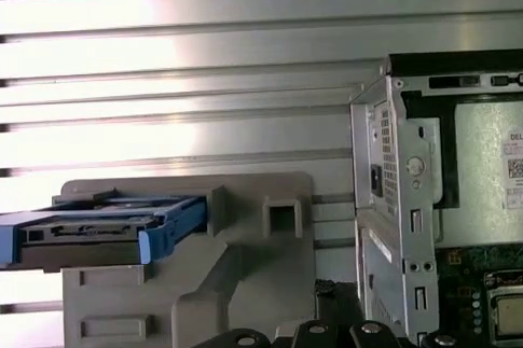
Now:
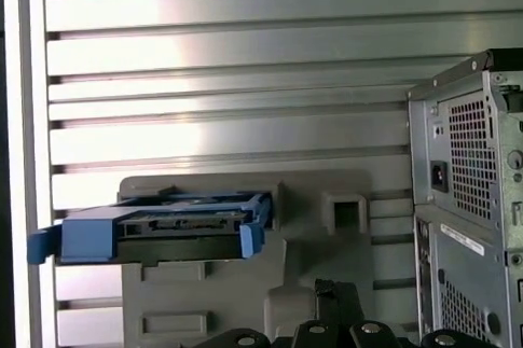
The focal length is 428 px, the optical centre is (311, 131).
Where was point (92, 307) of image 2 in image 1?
[34, 311]
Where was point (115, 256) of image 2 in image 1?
[18, 262]
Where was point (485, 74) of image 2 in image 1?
[388, 80]
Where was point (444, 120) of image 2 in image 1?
[378, 124]
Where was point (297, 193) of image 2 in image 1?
[238, 197]
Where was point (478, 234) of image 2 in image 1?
[390, 240]
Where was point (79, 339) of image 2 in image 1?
[22, 343]
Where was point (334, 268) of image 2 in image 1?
[276, 272]
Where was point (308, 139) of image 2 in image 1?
[251, 143]
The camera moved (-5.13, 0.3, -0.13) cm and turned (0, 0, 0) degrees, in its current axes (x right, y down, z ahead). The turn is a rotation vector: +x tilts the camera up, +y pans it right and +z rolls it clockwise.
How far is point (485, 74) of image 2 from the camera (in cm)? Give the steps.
Same point in image 1: (388, 80)
Lens distortion: small
With the camera's turn undone = (388, 80) rotated by (0, 0, 0) degrees = (388, 80)
Shift in x = 388 - 485 = -97 px
Pixels from centre = 388 - 311 = 77 px
Depth = (focal length * move right - pixels from centre * move ahead) / shift = (428 * (-5.13) - 77 * (-0.13)) / (-97) = (-2195.64 - (-10.01)) / (-97) = -2185.63 / (-97) = 22.5 cm
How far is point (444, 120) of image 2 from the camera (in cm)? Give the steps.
Same point in image 1: (378, 124)
Lens distortion: small
With the camera's turn undone = (378, 124) rotated by (0, 0, 0) degrees = (378, 124)
Shift in x = 378 - 444 = -66 px
Pixels from centre = 378 - 311 = 67 px
Depth = (focal length * move right - pixels from centre * move ahead) / shift = (428 * (-5.13) - 67 * (-0.13)) / (-66) = (-2195.64 - (-8.71)) / (-66) = -2186.93 / (-66) = 33.1 cm
